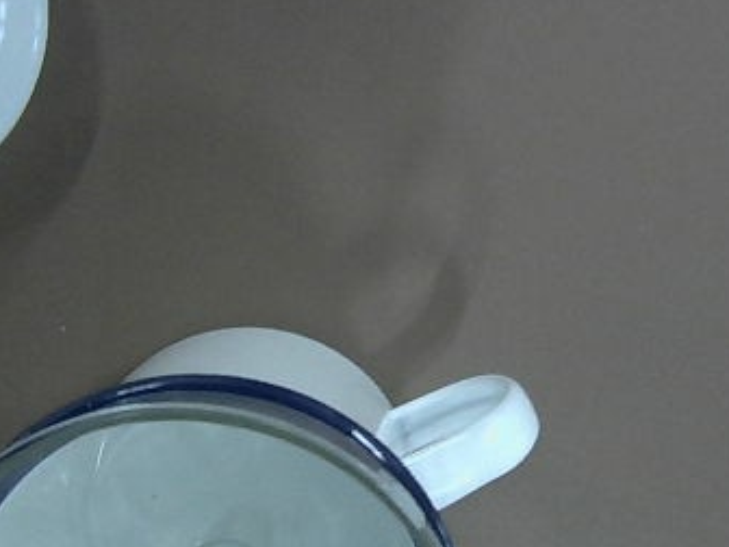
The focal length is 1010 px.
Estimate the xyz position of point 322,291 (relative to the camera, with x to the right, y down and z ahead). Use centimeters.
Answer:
(-1.3, 0.6, 30.3)

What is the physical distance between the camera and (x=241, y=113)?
0.981 ft

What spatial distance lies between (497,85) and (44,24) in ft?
0.427

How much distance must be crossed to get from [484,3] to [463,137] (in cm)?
4.0

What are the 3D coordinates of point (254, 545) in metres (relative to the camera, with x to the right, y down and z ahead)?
(-0.028, 0.069, 0.254)

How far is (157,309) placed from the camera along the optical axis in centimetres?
30.2

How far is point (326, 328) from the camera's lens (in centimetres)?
30.4

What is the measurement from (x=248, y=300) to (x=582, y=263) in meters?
0.102

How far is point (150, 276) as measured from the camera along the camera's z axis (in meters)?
0.301

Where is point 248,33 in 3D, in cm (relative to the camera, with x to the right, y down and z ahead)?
(-3.4, -7.0, 29.8)

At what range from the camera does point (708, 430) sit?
0.315m

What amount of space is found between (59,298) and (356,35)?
0.383ft

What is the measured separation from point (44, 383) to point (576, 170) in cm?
17.2

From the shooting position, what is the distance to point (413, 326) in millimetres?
305

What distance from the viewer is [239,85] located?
0.980 feet

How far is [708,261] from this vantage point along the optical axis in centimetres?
30.9

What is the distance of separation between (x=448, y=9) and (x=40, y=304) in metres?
0.148

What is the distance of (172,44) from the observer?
29.7cm
